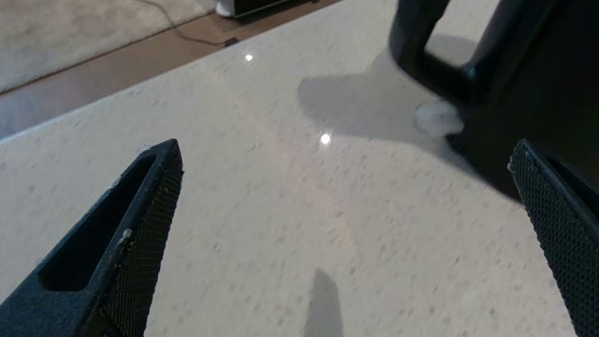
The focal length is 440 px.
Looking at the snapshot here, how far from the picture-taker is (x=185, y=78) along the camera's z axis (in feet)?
1.053

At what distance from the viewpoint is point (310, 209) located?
258mm

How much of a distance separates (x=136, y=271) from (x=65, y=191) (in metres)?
0.200

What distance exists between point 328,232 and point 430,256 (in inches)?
2.30

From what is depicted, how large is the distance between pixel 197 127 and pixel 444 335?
0.195 m

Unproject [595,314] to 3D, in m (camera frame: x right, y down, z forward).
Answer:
(0.058, 0.029, 0.084)

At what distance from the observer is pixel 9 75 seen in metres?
1.370

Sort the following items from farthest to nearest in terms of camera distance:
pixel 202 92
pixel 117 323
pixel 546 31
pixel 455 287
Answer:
pixel 202 92, pixel 455 287, pixel 546 31, pixel 117 323

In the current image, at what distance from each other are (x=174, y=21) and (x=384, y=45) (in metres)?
1.337

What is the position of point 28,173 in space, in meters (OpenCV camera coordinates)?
(-0.163, 0.003, 0.266)

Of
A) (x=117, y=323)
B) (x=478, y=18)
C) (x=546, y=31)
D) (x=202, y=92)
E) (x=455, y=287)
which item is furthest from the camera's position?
(x=478, y=18)

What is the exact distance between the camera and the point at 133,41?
1.467 meters

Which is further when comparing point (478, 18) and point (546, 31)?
point (478, 18)

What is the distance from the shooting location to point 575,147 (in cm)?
22.4

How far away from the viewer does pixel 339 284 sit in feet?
0.756

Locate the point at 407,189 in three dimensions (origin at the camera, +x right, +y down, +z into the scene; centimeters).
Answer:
(6.6, 1.3, 26.9)

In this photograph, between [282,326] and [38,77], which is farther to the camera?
[38,77]

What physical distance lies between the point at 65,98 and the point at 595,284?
4.849ft

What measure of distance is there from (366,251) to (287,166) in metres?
0.074

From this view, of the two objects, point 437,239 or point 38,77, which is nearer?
point 437,239

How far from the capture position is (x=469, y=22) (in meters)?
0.381

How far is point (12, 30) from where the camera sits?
1479mm

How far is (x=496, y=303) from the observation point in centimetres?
22.7
